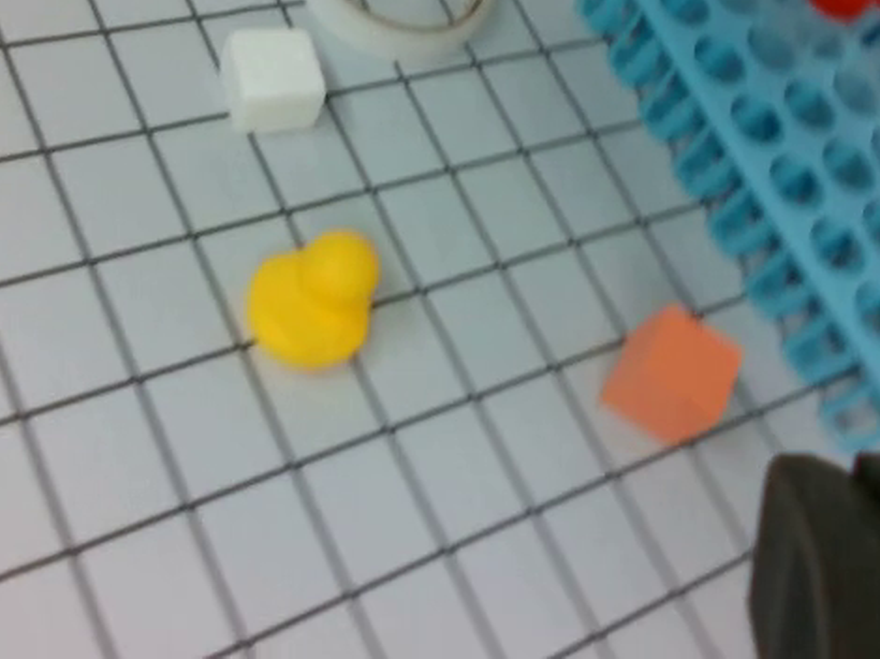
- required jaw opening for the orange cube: 0.046 metres
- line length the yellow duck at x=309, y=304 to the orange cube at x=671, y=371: 0.139 metres
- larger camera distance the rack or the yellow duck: The rack
